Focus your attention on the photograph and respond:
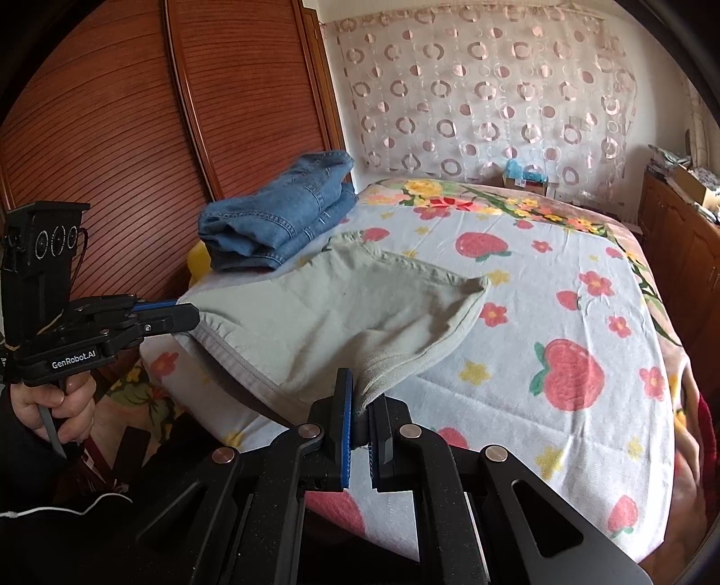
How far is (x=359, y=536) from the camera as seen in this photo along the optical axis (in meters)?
0.15

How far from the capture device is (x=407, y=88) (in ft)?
5.12

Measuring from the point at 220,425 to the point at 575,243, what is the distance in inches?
19.97

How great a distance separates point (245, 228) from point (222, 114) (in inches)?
29.43

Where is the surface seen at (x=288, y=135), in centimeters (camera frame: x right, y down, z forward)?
(-28.6, -73.7, 102.6)

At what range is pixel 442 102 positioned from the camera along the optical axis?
5.021ft

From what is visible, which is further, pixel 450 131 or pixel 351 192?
pixel 450 131

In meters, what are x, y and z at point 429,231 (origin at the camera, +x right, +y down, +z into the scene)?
(0.114, -0.121, 0.426)

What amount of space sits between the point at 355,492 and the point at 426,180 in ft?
5.02

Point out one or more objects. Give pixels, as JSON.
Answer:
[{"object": "wooden wardrobe", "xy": [134, 135]}, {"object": "pants", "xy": [324, 315]}]

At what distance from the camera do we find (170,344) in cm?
32.9

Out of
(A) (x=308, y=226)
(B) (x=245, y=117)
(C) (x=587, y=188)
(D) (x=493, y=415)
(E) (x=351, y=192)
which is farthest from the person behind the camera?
(C) (x=587, y=188)

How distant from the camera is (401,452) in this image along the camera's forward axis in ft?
0.25

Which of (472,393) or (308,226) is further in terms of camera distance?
(308,226)

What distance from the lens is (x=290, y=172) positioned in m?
0.50

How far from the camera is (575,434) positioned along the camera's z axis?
15.3 cm

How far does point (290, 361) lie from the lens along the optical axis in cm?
16.5

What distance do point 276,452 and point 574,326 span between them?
0.29m
